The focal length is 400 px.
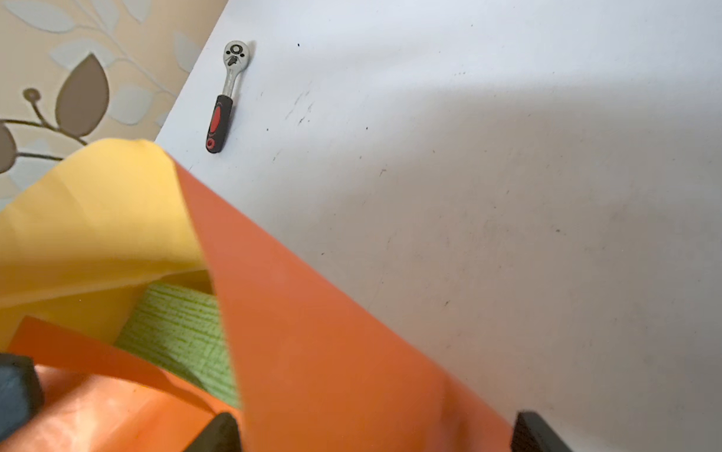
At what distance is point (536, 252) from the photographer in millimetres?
205

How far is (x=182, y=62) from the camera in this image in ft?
2.168

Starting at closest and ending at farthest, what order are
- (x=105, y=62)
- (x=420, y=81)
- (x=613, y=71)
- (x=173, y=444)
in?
(x=173, y=444)
(x=613, y=71)
(x=420, y=81)
(x=105, y=62)

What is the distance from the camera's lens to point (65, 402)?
12.9 cm

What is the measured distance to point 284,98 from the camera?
0.414 meters

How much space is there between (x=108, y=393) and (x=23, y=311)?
40 millimetres

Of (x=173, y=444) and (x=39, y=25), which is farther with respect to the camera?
(x=39, y=25)

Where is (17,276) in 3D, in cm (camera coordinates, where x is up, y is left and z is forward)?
(-1.5, 11.2, 13.6)

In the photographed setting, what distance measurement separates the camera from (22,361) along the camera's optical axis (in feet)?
0.358

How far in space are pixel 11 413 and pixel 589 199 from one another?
23.3 centimetres

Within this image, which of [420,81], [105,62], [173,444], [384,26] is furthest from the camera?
[105,62]

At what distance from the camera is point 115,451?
124 millimetres

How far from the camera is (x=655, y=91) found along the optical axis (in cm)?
19.6

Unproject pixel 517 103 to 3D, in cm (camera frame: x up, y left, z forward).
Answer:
(7.3, -9.9, 24.3)

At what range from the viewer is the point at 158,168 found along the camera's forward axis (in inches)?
4.80

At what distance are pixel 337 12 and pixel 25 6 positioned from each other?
16.45 inches

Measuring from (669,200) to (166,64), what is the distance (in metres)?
0.694

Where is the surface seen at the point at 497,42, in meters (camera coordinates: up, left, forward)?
(0.121, -0.097, 0.270)

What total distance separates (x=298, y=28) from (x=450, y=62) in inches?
9.40

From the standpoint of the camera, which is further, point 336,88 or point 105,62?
point 105,62

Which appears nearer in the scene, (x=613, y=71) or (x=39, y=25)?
(x=613, y=71)

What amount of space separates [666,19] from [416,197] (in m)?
0.167

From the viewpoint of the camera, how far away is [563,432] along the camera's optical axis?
17.2 centimetres
